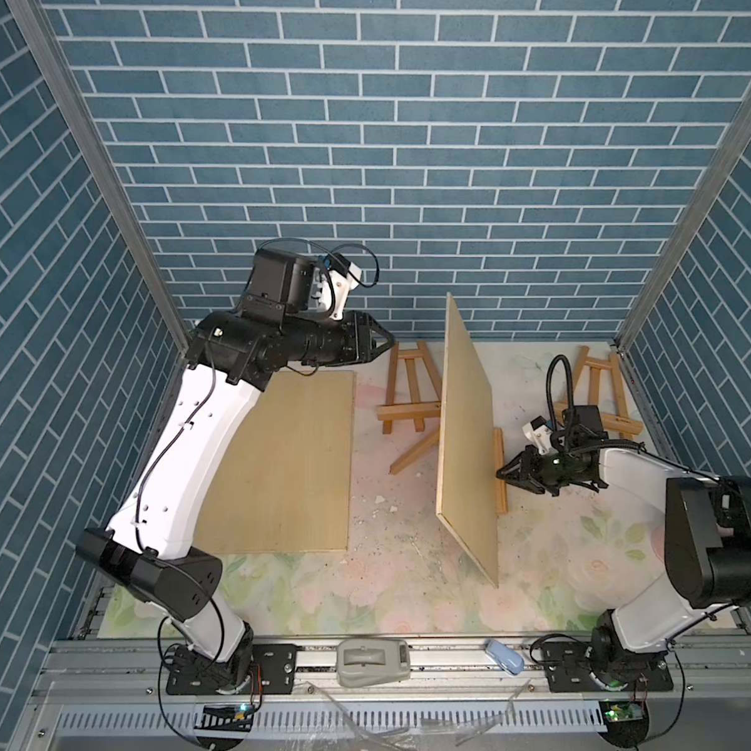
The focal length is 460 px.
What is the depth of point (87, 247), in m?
0.875
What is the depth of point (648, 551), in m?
0.890
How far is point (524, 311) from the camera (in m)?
1.196
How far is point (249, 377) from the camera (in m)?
0.457
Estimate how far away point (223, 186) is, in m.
0.937
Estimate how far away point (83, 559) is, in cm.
42.0
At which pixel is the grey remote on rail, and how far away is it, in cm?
(360, 661), 73.1 cm
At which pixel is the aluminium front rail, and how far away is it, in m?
(455, 695), 0.736 m
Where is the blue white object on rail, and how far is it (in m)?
(509, 659), 0.747 m
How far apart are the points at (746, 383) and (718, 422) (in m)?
0.110
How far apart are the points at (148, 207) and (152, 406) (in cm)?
45.5
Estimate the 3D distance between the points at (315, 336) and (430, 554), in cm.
52.8
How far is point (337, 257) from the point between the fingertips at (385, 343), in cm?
14.2
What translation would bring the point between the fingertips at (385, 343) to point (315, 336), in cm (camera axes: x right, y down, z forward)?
-8.5, 0.1, -11.6
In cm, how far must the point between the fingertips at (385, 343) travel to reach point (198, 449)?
32.2
